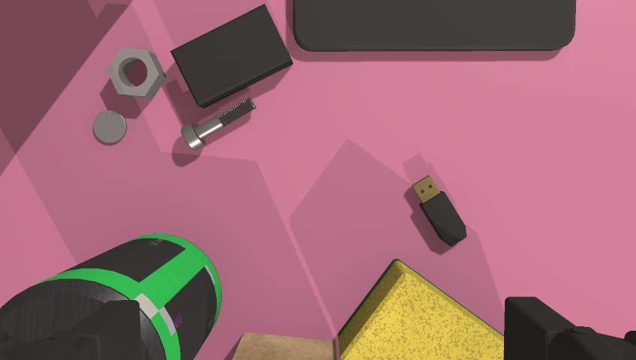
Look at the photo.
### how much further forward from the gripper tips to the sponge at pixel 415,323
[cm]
11.3

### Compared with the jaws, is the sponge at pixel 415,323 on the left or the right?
right

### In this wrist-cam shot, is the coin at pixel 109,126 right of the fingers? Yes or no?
No.

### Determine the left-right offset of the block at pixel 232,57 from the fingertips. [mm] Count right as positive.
-49

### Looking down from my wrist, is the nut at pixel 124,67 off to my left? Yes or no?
Yes.

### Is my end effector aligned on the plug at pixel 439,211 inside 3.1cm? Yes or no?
No.

